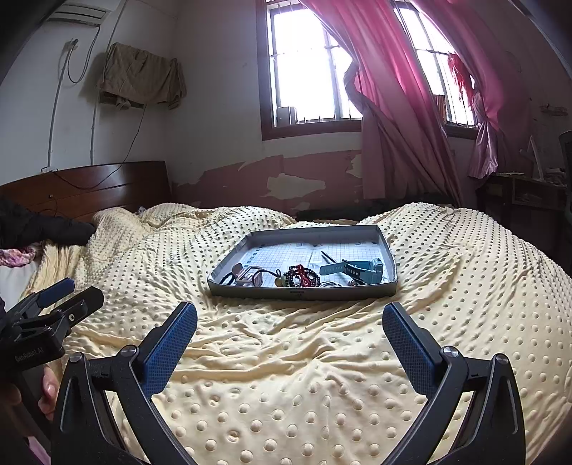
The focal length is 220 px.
1. What is the depth value of the spot at (254, 417)?
Approximately 0.5 ft.
2. Can you tell how far the spot at (263, 73) is from the camera?
Approximately 3.9 ft.
3. Compare the spot at (166, 170) with the spot at (350, 149): which one is closer to the camera?
The spot at (350, 149).
4. How far is the spot at (164, 351) away from the spot at (350, 149)?
Approximately 4.5 ft.
5. Checking: how far is the spot at (209, 108) from my camera right now?
Approximately 4.5 ft.
6. How far into the scene is the spot at (325, 183), counting from the camera?
Approximately 4.3 ft.
